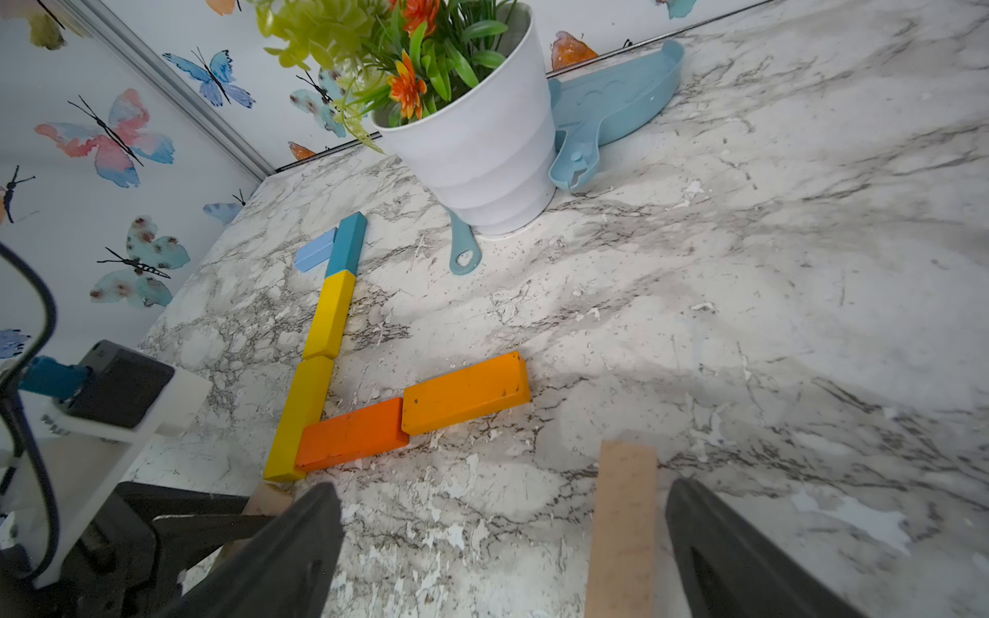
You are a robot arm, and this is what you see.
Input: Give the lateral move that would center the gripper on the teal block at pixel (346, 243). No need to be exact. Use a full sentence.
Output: To be in line with the teal block at pixel (346, 243), the fingertips should slide 17 cm to the left.
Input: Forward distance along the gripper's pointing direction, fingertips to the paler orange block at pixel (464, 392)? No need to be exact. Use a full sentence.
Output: Looking down the gripper's axis, the fingertips are behind the paler orange block at pixel (464, 392) by 11 cm.
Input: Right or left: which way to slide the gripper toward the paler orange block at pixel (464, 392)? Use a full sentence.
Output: Relative to my fingers, the paler orange block at pixel (464, 392) is on my left.
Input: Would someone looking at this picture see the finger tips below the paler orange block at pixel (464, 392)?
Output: Yes.
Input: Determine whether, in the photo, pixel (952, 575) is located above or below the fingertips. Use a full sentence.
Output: In the photo, pixel (952, 575) is below the fingertips.
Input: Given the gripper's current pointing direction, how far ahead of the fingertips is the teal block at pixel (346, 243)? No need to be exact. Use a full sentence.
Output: To be level with the teal block at pixel (346, 243), the gripper must still advance 31 cm.
